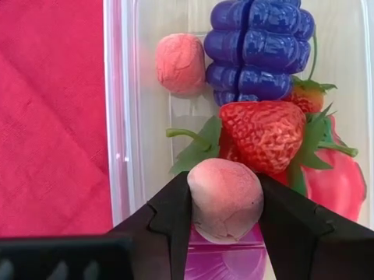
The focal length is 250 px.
Looking at this photo, is the pink ball at [225, 200] or the tupperware at [120, 116] farther from where the picture was taken? Answer in a sentence.
Between the pink ball at [225, 200] and the tupperware at [120, 116], the greater distance from the camera belongs to the tupperware.

How much greater is the camera distance to the spot at pixel [7, 71] than to the spot at pixel [263, 30]? Use m. Answer in a sentence.
Along the optical axis, the spot at pixel [7, 71] is offset behind the spot at pixel [263, 30] by 0.038 m.

If I'm looking through this camera, how far away is the spot at pixel [107, 226]? Use m. Answer in a sentence.
Seen from the camera, the spot at pixel [107, 226] lies at a depth of 0.140 m.

Which is at less depth: the spot at pixel [240, 232] or the spot at pixel [62, 216]? Answer in a sentence.
Checking the spot at pixel [240, 232] against the spot at pixel [62, 216], the one with less depth is the spot at pixel [240, 232].

What is the depth value of the spot at pixel [15, 219]? Use m. Answer in a sentence.
The image puts the spot at pixel [15, 219] at a depth of 0.139 m.

Need depth of the spot at pixel [125, 140] from the camera. Use m. Answer in a sentence.
The spot at pixel [125, 140] appears at a camera distance of 0.142 m.

